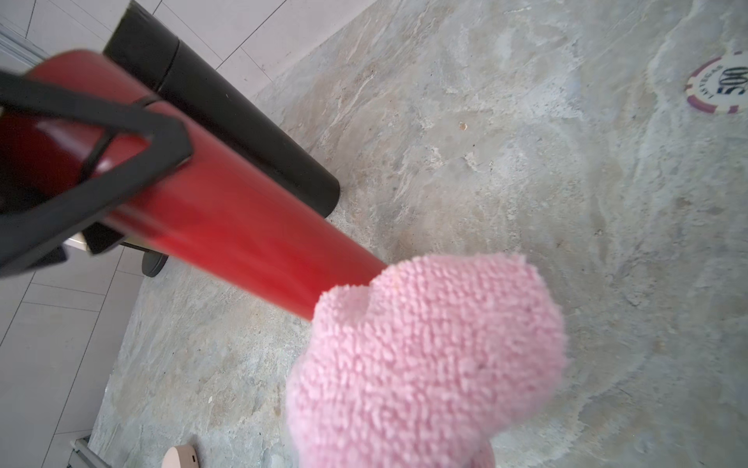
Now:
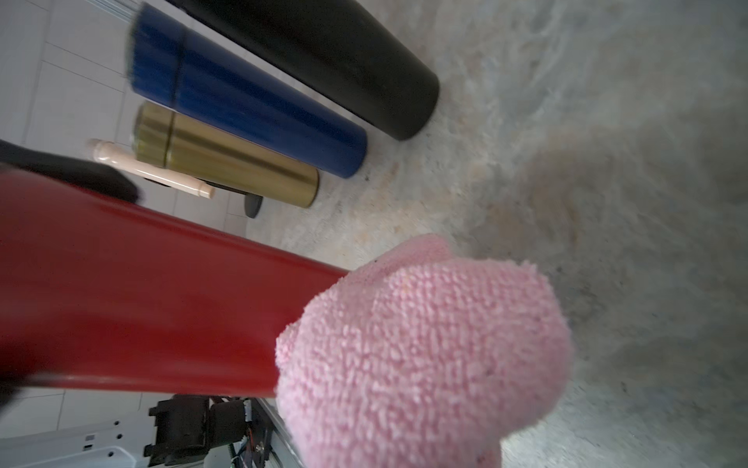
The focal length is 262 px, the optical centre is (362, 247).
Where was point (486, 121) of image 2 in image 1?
[369, 218]
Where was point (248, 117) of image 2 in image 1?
hidden
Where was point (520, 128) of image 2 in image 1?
[388, 226]
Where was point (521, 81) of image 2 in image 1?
[388, 197]
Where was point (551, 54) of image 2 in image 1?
[403, 185]
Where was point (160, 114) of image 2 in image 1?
hidden
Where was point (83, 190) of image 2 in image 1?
moved
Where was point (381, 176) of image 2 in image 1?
hidden
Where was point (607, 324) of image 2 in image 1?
hidden
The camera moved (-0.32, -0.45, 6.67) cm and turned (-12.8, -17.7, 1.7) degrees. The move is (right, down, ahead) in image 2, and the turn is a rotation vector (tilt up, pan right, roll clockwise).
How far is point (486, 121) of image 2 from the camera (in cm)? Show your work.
Same point in image 1: (369, 218)
Lens distortion: small, but non-square pixels can throw off triangulation
Depth ≈ 21.8 cm
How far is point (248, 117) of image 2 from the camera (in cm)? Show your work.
Same point in image 1: hidden, so can't triangulate
Depth ≈ 25.5 cm
